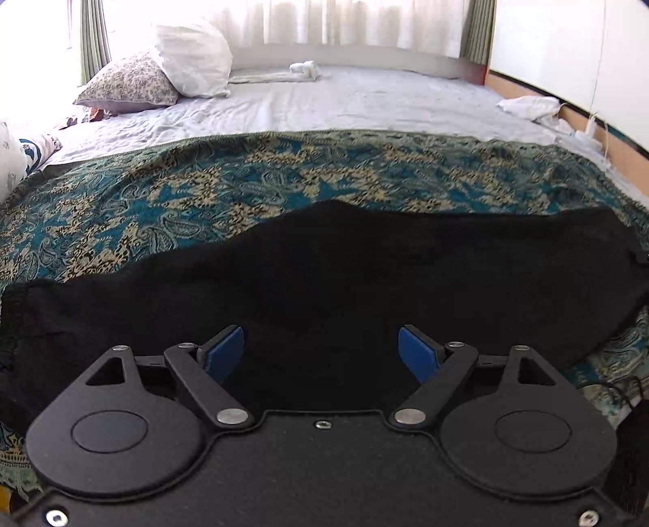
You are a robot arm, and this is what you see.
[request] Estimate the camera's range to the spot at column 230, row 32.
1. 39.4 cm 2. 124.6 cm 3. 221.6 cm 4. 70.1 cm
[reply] 2
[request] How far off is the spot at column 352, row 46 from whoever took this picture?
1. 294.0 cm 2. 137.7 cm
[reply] 2
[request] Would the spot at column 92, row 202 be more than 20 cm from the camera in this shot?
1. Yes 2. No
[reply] 1
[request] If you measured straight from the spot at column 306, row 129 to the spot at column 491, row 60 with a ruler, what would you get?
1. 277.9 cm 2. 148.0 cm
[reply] 2
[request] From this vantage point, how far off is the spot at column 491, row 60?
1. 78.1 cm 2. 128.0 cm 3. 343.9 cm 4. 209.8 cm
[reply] 2
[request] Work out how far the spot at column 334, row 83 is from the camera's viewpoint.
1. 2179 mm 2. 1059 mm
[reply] 2
